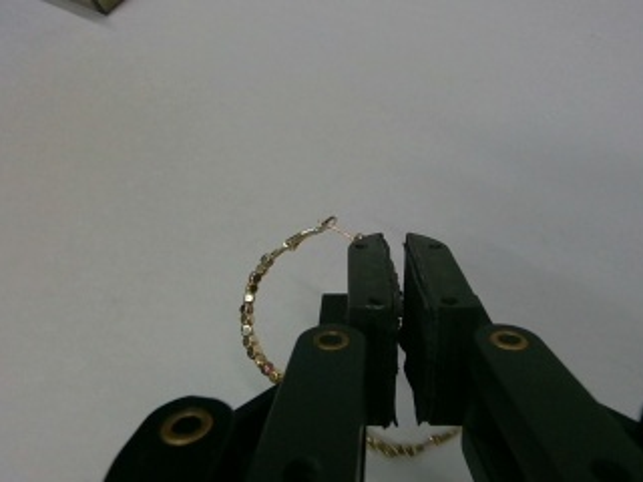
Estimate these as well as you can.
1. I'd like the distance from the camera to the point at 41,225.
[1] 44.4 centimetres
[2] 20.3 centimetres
2
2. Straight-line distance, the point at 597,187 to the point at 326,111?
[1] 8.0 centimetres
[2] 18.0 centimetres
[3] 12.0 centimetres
3
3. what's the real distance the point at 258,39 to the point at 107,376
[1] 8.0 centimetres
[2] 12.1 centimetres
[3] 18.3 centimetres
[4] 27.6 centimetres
3
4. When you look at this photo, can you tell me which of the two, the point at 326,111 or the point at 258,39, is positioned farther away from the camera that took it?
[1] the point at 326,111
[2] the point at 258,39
2
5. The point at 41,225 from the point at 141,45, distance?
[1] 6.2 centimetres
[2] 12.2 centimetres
2
